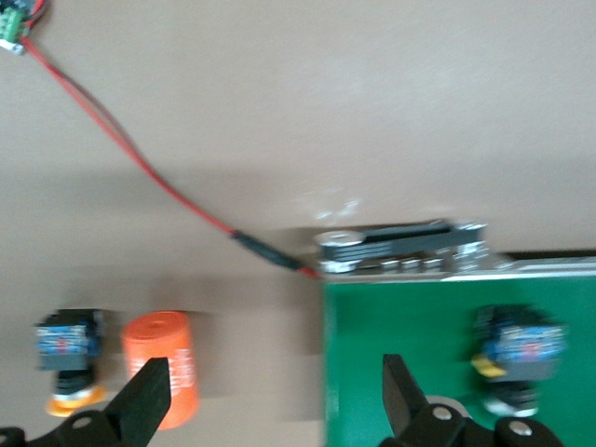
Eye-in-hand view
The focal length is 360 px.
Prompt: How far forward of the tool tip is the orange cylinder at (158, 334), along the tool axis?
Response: Roughly 0.10 metres

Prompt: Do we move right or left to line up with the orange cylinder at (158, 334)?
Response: Left

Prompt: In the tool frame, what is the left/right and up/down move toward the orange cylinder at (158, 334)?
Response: Left by 0.10 metres, down by 0.03 metres

